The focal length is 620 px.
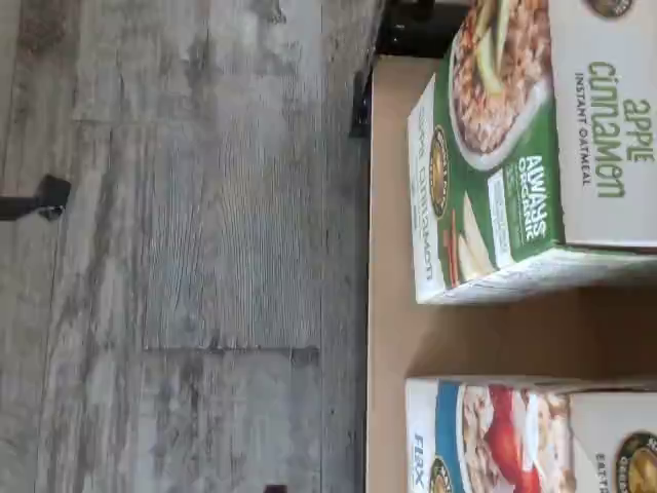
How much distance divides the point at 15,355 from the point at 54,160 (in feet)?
0.49

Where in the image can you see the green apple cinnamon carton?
(513, 154)

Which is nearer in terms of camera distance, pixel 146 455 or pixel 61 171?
pixel 146 455

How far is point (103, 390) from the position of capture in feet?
1.50

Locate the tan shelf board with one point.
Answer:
(462, 340)

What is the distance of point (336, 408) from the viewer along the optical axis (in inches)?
18.19

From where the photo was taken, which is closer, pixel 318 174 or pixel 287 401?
pixel 287 401

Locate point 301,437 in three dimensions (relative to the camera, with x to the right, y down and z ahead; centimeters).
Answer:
(-2.7, 13.2, 45.7)

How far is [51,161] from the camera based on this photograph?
484mm

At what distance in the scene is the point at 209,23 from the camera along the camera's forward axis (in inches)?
20.31

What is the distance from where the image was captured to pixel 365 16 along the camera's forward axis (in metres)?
0.53

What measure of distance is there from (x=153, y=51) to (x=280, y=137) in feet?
0.41

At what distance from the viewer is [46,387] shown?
45.6 cm

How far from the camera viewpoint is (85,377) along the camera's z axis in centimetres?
45.8

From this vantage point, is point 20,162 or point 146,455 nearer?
point 146,455

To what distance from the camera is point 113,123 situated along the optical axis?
1.618ft

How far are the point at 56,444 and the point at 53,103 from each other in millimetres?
261

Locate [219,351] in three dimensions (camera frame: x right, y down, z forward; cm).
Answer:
(-8.9, 7.1, 46.5)

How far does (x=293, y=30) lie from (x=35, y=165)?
0.23 metres
